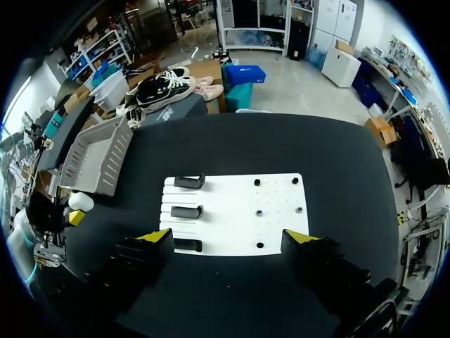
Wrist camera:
What is the depth value of the board?
0.276m
With the gripper opened to 0.3m, will the board fit between the fingers? Return a boolean.
true
